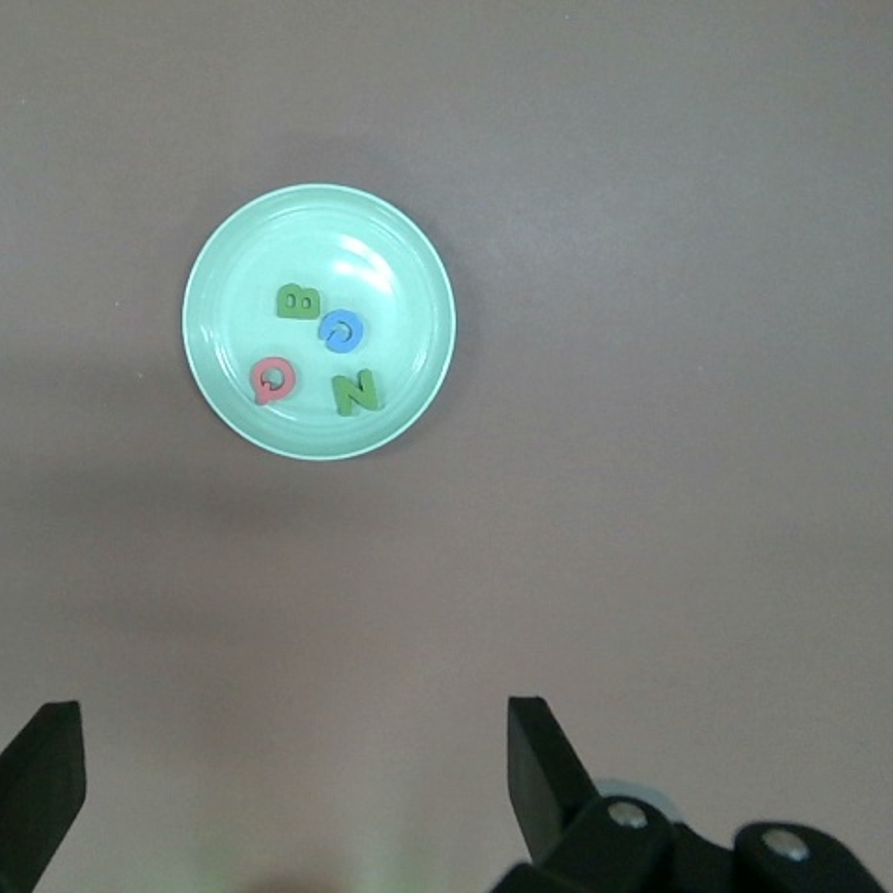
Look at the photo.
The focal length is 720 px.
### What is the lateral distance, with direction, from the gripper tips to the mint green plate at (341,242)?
0.013 meters right

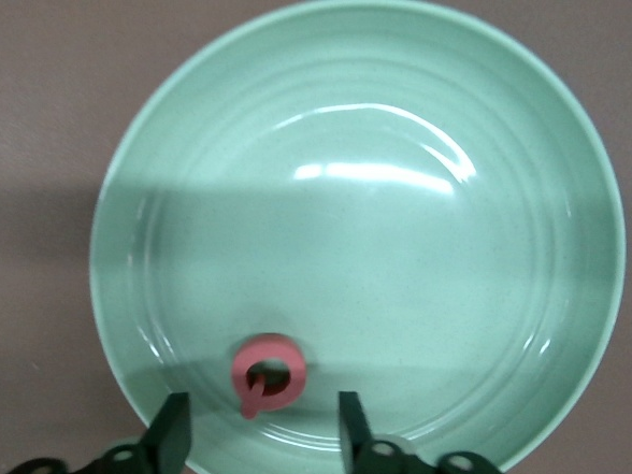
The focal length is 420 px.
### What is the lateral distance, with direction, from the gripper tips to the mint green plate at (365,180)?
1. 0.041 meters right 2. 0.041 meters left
1. 0.041 meters right

